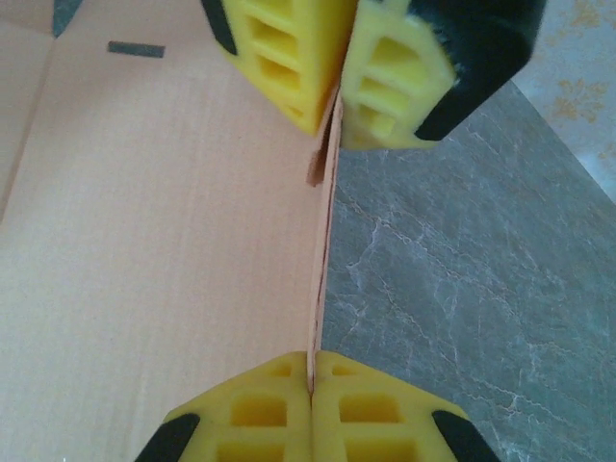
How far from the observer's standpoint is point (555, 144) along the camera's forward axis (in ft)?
1.399

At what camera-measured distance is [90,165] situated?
0.122m

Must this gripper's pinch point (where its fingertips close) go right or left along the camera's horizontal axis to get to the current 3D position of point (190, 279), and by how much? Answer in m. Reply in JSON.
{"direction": "left", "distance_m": 0.039}

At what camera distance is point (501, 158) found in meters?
0.344

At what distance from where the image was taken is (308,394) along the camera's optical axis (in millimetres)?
71

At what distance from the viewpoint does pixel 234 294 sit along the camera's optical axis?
0.398ft

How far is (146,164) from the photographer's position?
0.125m

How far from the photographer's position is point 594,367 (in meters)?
0.293

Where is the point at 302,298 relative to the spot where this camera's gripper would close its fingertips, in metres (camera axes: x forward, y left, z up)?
(0.029, 0.003, 0.012)

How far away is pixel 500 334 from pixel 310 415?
22.8 cm

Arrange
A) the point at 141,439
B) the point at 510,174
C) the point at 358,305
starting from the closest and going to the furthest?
the point at 141,439
the point at 358,305
the point at 510,174

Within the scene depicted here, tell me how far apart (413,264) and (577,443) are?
0.549 ft

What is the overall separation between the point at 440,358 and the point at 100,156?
19.5 cm

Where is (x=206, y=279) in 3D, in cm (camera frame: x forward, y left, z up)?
(12.1, 3.4, -1.7)

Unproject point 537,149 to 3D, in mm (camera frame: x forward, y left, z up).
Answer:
(394, -238, 83)

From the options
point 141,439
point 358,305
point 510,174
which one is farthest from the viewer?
point 510,174

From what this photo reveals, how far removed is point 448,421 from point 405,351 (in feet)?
0.487

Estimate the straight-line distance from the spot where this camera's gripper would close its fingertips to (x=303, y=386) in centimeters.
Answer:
2.1

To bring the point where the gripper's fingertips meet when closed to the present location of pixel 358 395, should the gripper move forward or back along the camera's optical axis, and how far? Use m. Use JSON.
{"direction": "back", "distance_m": 0.022}

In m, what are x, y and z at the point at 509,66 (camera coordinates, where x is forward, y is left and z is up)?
(0.059, -0.031, 0.025)

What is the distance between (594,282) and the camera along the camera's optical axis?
0.348 meters

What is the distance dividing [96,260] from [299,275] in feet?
0.210

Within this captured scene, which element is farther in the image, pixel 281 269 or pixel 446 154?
pixel 446 154

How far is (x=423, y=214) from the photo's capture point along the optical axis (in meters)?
0.253

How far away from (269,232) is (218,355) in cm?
4.2

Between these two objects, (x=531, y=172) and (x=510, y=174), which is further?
(x=531, y=172)
